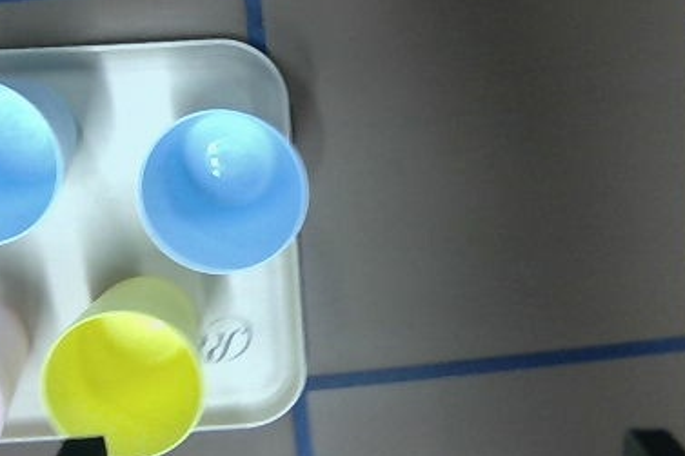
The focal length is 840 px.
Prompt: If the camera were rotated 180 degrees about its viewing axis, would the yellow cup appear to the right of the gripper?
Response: Yes.

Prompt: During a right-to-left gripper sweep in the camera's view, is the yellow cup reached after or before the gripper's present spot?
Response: After.

